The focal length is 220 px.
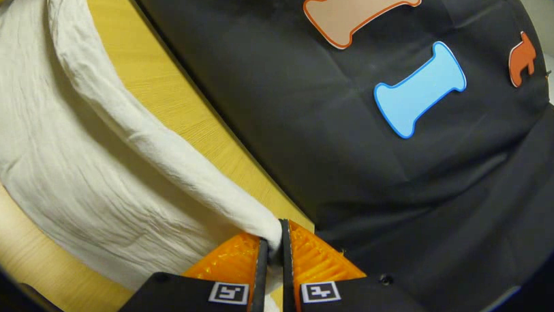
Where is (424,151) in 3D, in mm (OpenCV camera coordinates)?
(392, 1, 483)

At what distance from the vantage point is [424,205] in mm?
610

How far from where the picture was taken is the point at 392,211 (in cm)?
61.5

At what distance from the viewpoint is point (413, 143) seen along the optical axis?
47.1cm

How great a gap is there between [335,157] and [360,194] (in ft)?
0.522

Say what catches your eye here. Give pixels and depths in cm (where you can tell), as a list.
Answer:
- trousers (61, 152)
- table (157, 84): 39.2 cm

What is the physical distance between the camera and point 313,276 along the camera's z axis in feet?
0.257

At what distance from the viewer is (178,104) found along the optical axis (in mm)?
430

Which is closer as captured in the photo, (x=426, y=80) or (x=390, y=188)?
(x=426, y=80)

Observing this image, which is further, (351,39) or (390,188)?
(390,188)

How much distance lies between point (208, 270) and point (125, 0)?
80.7 cm

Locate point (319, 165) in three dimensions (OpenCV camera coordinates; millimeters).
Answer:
(105, 28, 534)

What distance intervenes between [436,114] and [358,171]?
26.7 cm

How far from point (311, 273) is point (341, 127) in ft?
1.409

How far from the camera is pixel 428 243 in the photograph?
576 millimetres

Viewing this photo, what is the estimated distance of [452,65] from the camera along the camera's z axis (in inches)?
14.26

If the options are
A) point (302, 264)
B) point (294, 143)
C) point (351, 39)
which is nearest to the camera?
point (302, 264)

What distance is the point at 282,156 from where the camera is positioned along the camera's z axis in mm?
551
